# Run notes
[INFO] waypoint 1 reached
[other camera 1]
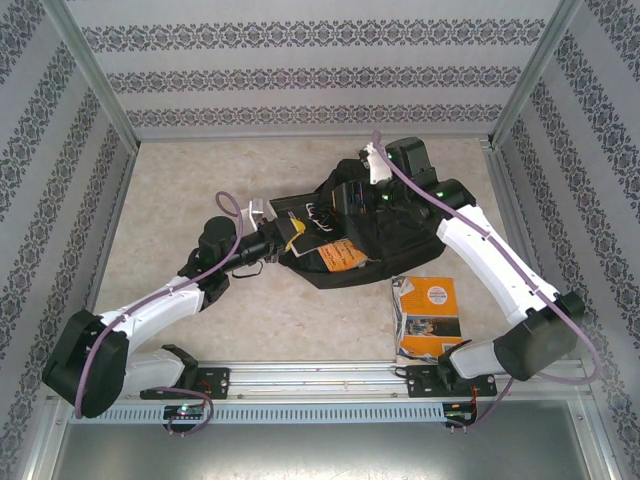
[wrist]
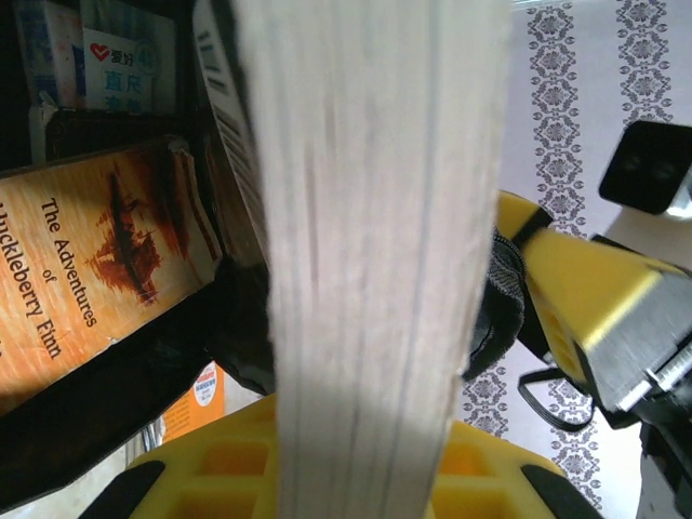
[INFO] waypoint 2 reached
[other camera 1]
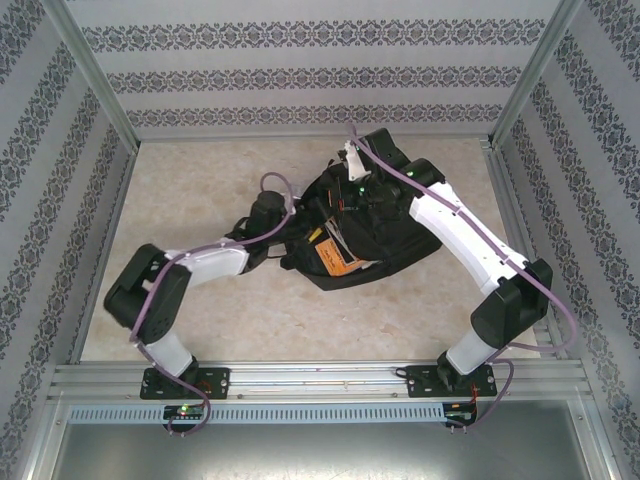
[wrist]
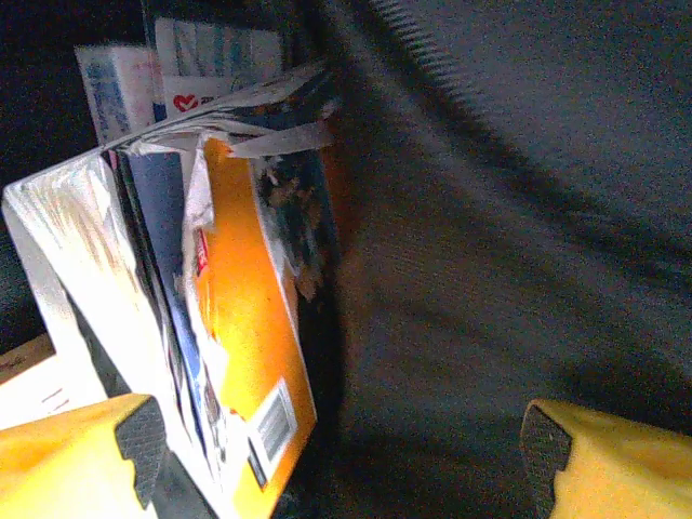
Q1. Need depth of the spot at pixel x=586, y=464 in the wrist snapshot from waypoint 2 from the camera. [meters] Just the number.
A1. 0.071

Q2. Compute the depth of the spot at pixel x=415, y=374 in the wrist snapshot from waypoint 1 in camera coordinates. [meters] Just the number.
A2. 0.051

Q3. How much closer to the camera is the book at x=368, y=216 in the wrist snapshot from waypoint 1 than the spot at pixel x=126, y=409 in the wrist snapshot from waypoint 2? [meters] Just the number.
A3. 0.035

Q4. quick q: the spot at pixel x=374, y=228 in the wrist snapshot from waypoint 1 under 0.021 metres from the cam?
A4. no

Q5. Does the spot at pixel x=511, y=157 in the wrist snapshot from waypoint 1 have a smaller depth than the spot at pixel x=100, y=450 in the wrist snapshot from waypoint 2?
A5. no

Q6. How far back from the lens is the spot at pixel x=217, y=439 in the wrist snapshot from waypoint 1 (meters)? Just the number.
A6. 0.071

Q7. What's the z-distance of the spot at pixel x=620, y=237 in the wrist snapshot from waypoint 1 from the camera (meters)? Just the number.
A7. 0.221

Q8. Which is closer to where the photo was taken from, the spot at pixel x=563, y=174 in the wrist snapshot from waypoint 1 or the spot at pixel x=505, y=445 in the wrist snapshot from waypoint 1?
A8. spot at pixel x=505, y=445 in the wrist snapshot from waypoint 1

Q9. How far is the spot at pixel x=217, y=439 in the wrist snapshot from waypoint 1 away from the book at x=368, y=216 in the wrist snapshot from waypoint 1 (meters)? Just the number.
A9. 0.049

